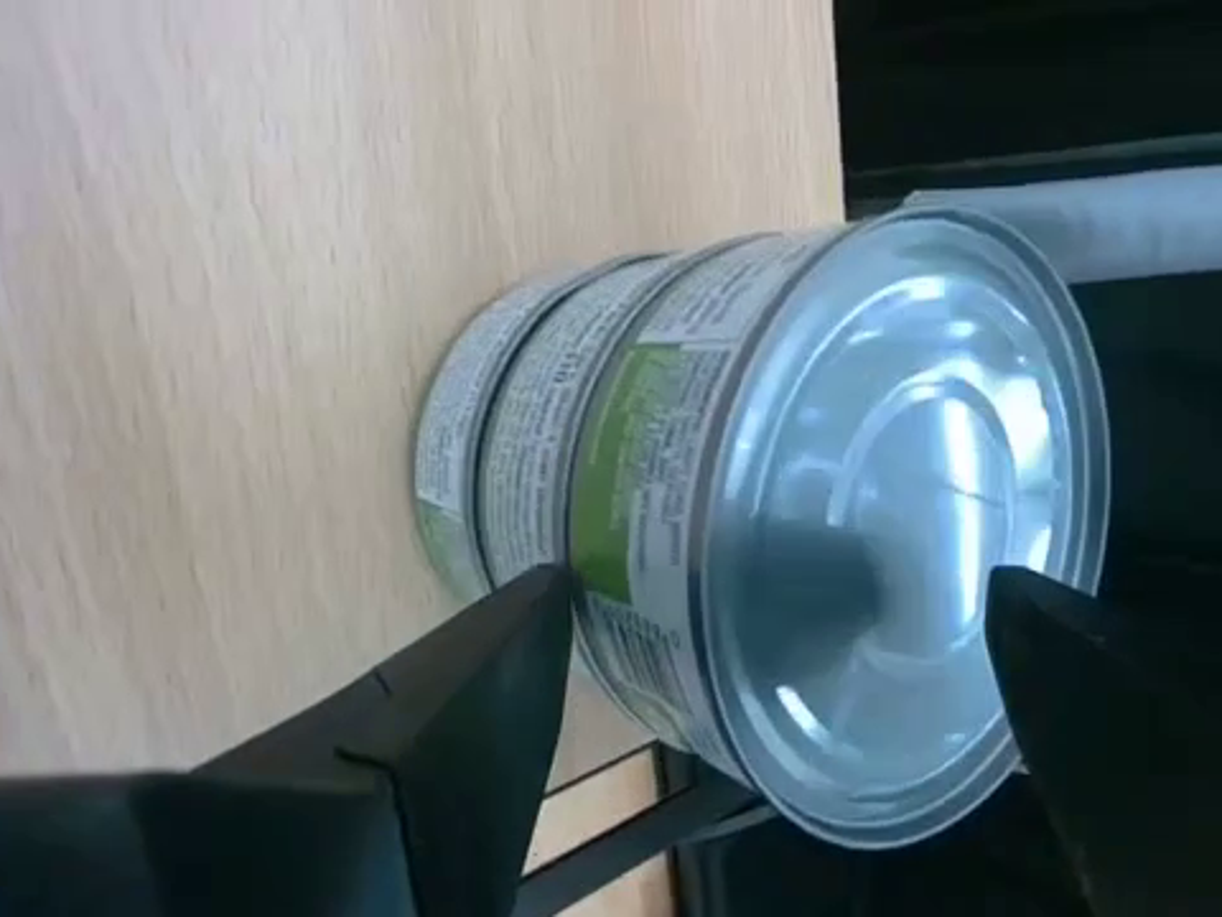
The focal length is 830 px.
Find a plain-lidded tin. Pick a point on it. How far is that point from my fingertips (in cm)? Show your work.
Where the fingertips would meet: pixel (784, 606), depth ≈ 10.9 cm
Plain-lidded tin: pixel (843, 444), depth ≈ 10.2 cm
Ahead = object depth - fingertip depth = 10.2 - 10.9 = -0.7 cm
Right of the fingertips ≈ 0.7 cm
Down from the fingertips ≈ -2.1 cm
Straight-line distance = √(ahead² + right² + down²) = √((-0.7)² + 0.7² + (-2.1)²) = 2.3 cm
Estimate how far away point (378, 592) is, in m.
0.157
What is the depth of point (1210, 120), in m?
0.878
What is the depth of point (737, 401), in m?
0.091
